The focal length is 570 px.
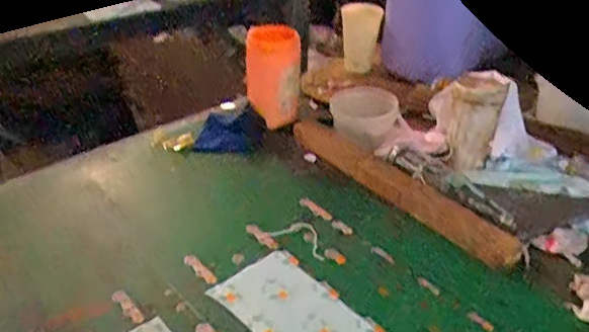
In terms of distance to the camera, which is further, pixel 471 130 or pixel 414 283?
pixel 471 130

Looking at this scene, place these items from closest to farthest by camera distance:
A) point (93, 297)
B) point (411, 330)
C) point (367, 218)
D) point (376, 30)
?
1. point (411, 330)
2. point (367, 218)
3. point (93, 297)
4. point (376, 30)

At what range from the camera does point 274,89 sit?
108.8cm

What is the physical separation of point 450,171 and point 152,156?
51.6cm

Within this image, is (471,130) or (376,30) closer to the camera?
(471,130)

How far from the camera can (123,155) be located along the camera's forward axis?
1003 mm

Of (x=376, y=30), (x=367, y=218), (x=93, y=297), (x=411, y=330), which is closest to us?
(x=411, y=330)

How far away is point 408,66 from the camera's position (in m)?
1.22

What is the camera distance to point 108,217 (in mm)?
942

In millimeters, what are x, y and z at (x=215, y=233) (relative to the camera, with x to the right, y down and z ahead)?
(-150, 127, 1069)

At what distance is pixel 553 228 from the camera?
797 mm

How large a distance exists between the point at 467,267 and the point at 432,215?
0.385 feet

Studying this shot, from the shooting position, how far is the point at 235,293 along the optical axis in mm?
710

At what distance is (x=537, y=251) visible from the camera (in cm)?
76.7

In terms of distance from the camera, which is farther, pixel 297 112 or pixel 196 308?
pixel 297 112

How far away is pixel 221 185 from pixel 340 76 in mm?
396

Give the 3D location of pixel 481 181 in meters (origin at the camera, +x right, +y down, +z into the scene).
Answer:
(0.284, 0.024, 0.862)

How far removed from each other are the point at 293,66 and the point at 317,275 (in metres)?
0.49

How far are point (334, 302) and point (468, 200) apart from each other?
0.912 feet

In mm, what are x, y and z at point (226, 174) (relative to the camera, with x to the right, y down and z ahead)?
(-126, 16, 1041)

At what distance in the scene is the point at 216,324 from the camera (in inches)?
26.20

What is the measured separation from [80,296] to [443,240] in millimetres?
618

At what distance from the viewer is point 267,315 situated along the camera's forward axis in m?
0.68
